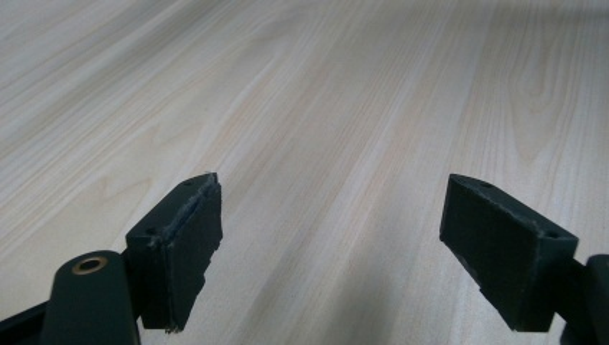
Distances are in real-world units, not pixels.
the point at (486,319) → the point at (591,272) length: 7.2 cm
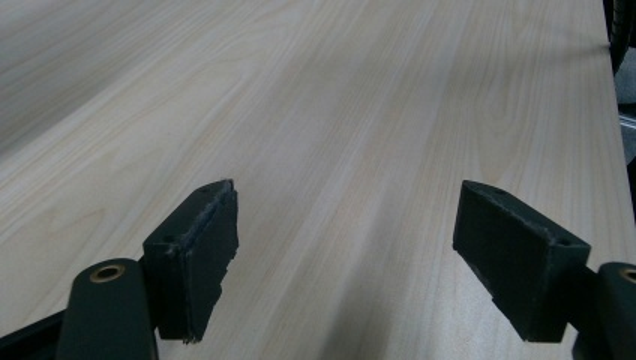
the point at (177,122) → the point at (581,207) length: 22.1 cm
